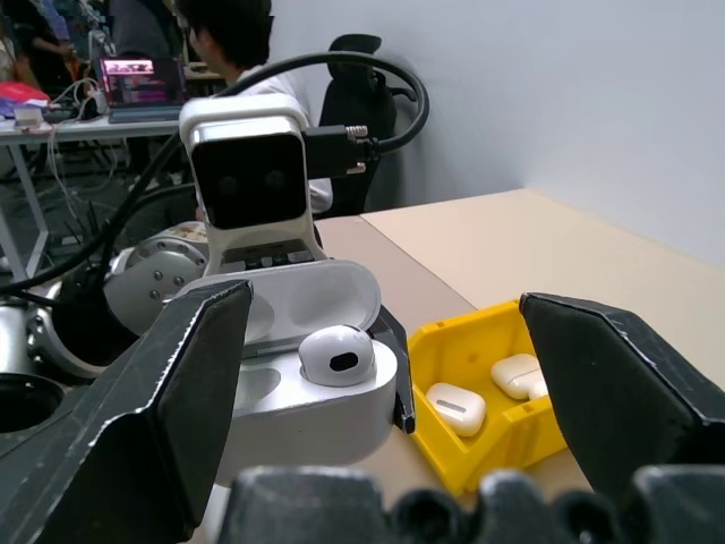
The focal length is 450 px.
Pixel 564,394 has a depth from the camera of 8.4 cm.
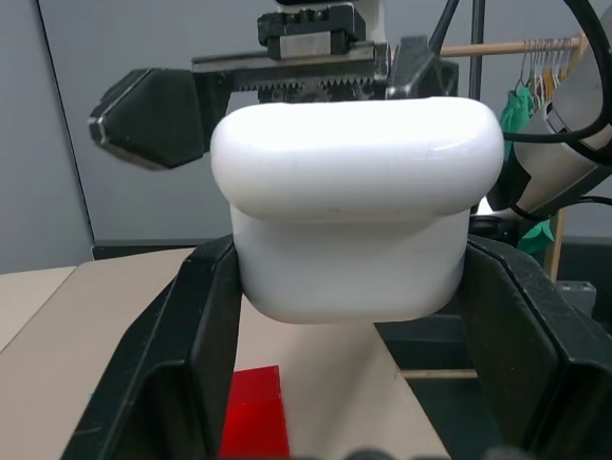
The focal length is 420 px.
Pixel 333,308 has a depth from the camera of 9.0 cm.
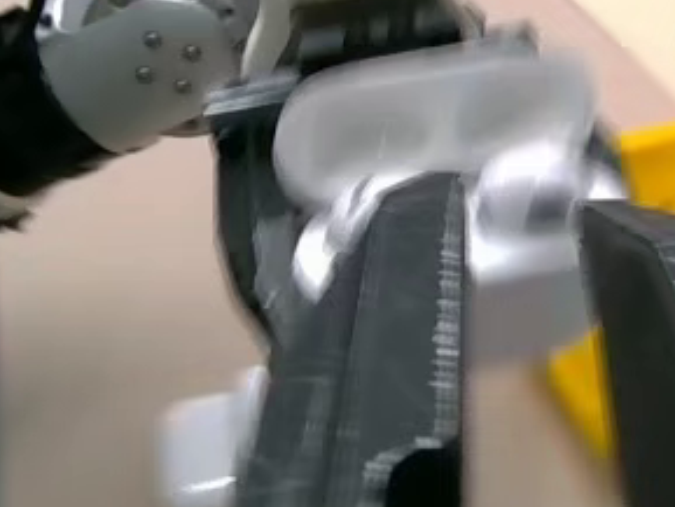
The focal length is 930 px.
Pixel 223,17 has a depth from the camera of 28.0 cm.
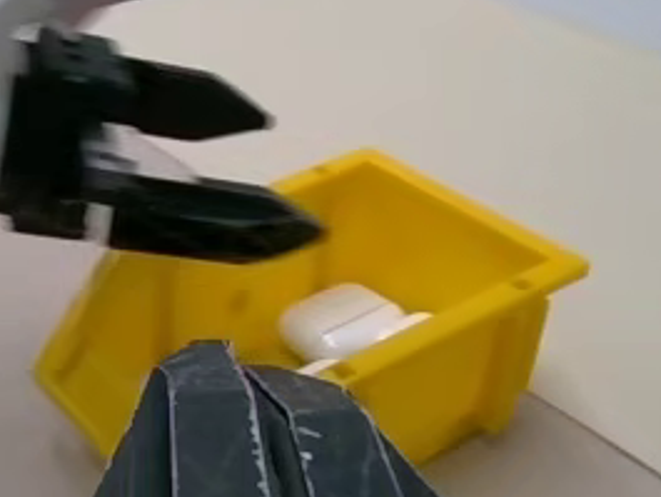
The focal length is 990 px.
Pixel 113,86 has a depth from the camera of 29.9 cm.
